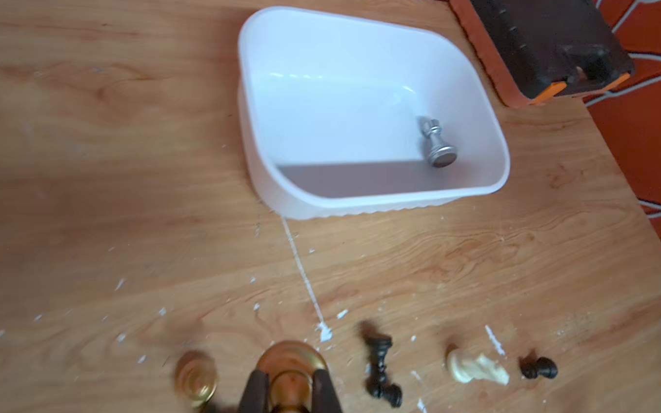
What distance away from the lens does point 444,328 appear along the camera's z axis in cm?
30.9

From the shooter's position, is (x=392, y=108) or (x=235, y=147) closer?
(x=235, y=147)

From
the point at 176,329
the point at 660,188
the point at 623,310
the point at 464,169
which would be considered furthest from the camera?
the point at 660,188

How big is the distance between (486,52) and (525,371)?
372 millimetres

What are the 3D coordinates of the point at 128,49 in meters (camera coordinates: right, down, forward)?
(-0.172, -0.125, 0.257)

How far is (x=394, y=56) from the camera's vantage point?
346 mm

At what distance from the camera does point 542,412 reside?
0.327 m

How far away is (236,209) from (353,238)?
0.350 ft

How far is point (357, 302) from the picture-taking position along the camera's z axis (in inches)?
10.96

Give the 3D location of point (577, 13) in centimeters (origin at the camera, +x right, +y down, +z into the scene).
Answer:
(37.0, -27.4, 54.5)

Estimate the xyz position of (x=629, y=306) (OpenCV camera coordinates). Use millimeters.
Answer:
(350, 112, 440)

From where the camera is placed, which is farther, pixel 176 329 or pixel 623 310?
pixel 623 310

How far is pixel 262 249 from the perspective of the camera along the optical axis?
0.837ft

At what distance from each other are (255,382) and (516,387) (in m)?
0.321

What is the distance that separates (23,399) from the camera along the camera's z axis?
0.534 feet

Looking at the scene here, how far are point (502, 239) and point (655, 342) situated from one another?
0.232m

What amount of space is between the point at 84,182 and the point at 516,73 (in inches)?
19.47

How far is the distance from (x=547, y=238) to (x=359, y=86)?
27.5cm

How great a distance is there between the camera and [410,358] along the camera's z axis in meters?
0.284

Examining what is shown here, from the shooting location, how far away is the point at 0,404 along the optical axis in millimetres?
158

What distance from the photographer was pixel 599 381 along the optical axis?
37.4cm

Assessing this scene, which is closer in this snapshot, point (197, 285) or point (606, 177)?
point (197, 285)

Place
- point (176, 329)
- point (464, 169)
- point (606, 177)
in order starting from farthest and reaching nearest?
point (606, 177) → point (464, 169) → point (176, 329)
